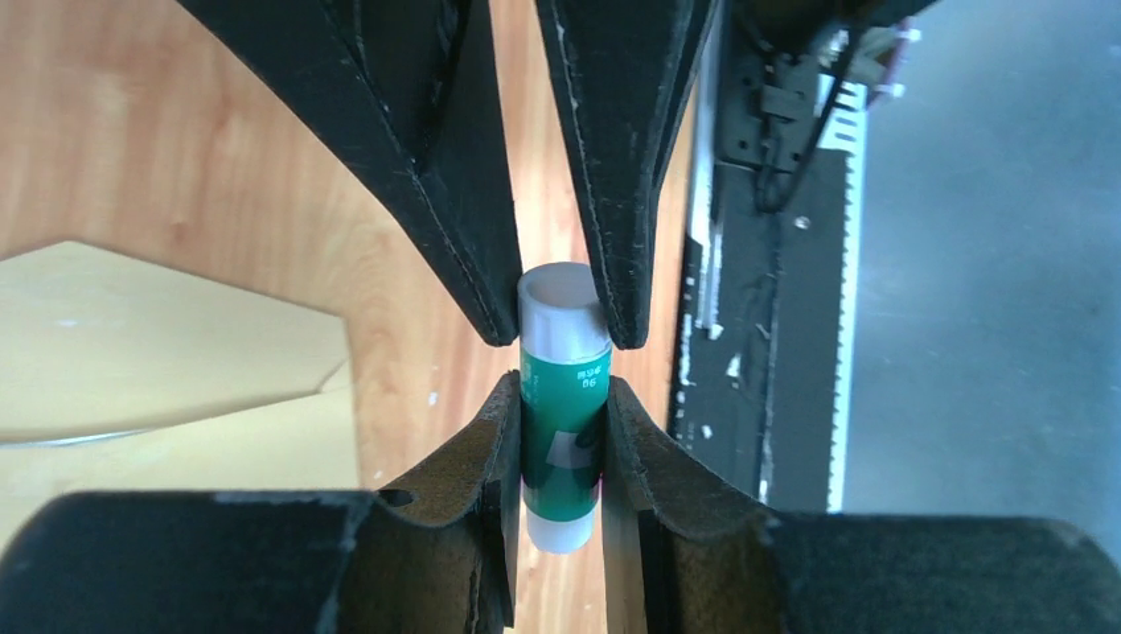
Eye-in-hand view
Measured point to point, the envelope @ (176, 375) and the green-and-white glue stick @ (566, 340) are 24 cm apart.
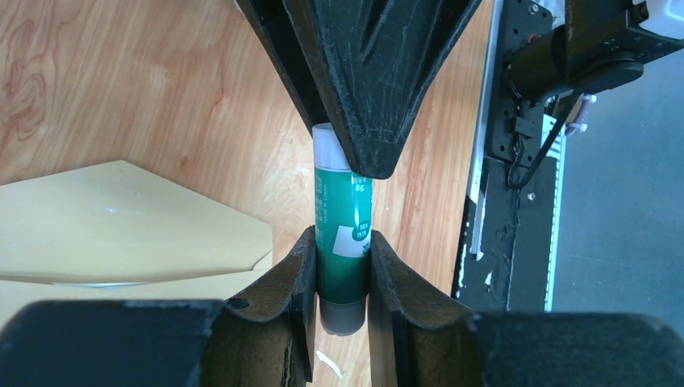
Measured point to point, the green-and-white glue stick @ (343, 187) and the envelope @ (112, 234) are 21 cm apart.
